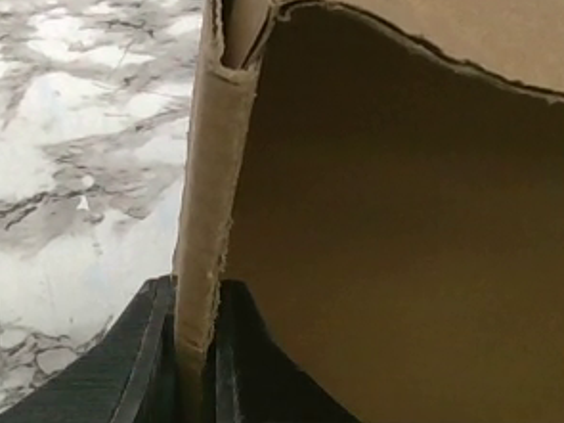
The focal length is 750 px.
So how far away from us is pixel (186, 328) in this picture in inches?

4.2 inches

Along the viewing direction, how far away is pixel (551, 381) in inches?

9.1 inches

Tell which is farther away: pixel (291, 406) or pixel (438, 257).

pixel (438, 257)

